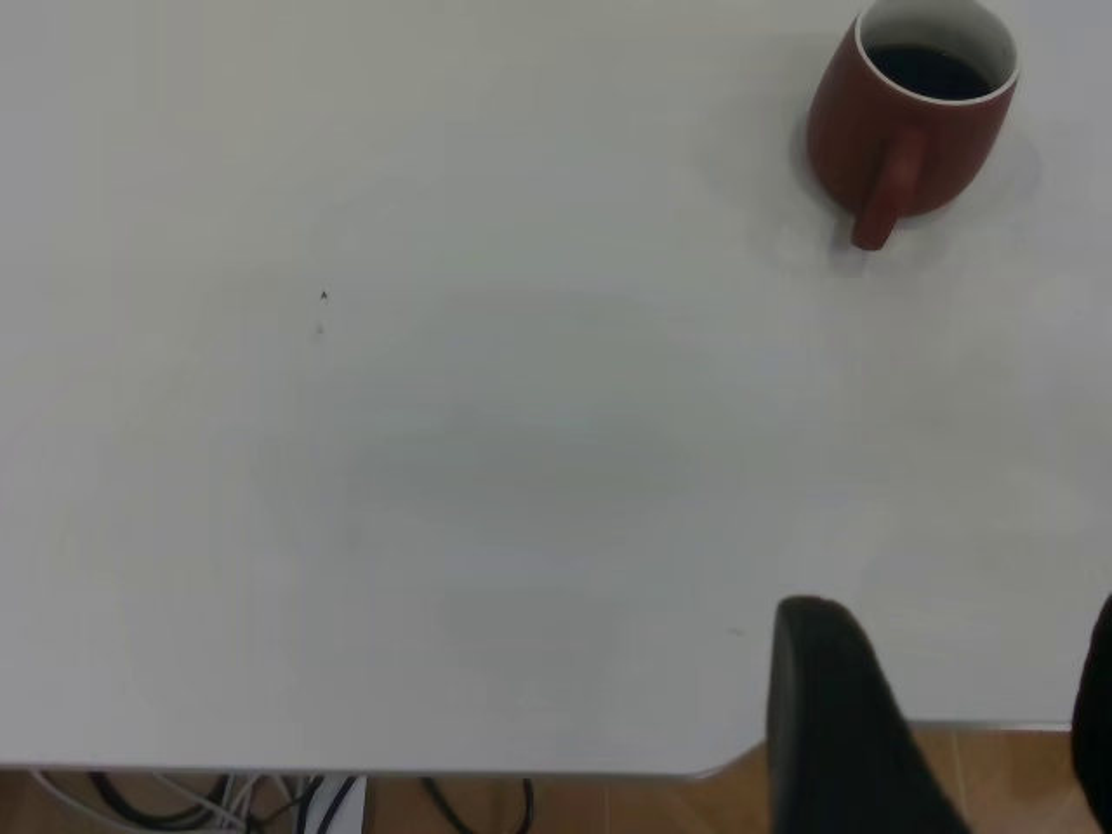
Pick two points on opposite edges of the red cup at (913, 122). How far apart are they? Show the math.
Real span ≈ 8.8 cm
Endpoints: (824, 78), (984, 158)
Span in pixels = √((984 - 824)² + (158 - 78)²) = 179 px
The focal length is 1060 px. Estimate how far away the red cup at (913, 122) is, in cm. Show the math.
Depth = focal length × real span / span in pixels = 1060 × 8.8 / 179 = 52.1 cm
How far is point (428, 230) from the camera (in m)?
0.56
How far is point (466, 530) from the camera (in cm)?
49.4
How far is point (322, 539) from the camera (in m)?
0.49
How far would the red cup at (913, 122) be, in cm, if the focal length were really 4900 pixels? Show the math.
Depth = focal length × real span / span in pixels = 4900 × 8.8 / 179 = 240.9 cm
